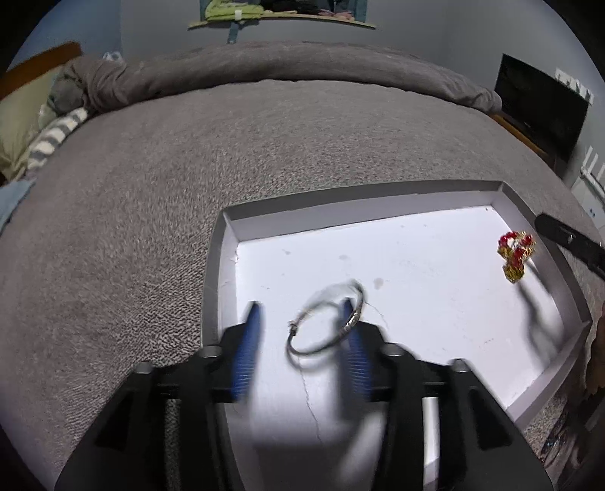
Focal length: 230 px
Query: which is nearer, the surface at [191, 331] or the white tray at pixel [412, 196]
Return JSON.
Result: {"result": "surface at [191, 331]"}
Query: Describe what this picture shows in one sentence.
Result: A gripper with blue-padded fingers is over a shallow white box with grey edges on a grey-covered bed, with a thin ring-shaped band between the fingers and a small red and gold ornament held by a dark tool at the right.
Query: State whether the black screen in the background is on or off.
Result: It looks off.
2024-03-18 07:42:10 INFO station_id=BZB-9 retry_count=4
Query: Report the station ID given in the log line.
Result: The station ID is BZB-9.
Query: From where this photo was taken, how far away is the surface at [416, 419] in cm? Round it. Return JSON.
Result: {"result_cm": 5}
